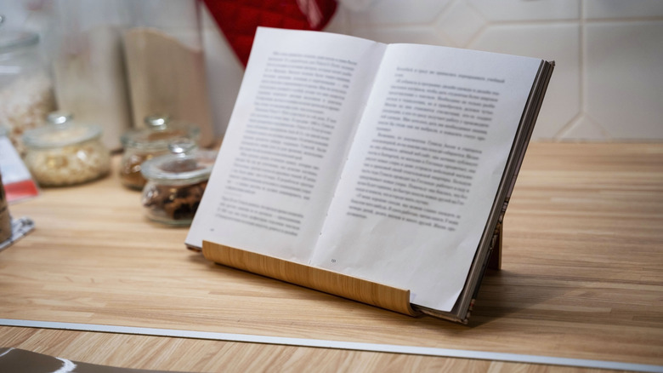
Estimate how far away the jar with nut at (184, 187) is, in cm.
101.7
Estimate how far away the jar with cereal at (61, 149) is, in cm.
124.0
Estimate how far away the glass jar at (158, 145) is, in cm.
119.5
